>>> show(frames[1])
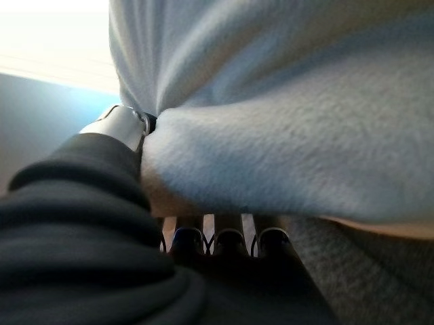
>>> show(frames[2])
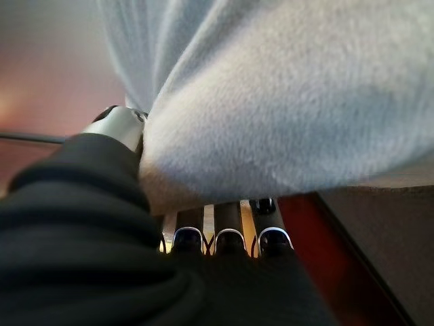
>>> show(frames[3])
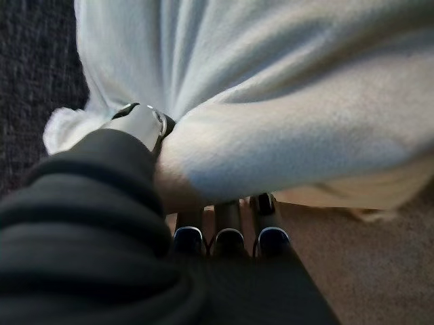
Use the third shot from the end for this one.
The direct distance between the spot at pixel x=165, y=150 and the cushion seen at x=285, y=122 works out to 1.6 in.
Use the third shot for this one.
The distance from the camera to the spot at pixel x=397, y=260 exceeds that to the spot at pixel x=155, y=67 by 7.7 in.
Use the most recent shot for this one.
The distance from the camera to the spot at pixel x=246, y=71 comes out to 3.0 in.
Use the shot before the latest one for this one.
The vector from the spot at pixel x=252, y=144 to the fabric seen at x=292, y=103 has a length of 0.7 in.
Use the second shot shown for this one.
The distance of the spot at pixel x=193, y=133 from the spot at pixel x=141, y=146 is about 1.0 in.
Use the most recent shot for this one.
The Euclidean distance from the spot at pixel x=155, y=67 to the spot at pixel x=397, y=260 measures 16.1 in.
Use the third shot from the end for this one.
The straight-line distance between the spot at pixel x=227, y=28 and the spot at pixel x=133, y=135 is 2.0 in.
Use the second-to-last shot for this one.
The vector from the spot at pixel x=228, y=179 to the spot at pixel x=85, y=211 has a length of 1.7 in.
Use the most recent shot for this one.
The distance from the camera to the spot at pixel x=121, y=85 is 4.5 in.
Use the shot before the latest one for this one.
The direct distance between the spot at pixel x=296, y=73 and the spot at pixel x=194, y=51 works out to 1.4 in.
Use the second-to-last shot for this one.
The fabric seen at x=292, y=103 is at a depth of 2.4 in.
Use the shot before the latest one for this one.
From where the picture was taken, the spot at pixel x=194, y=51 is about 3.0 in away.
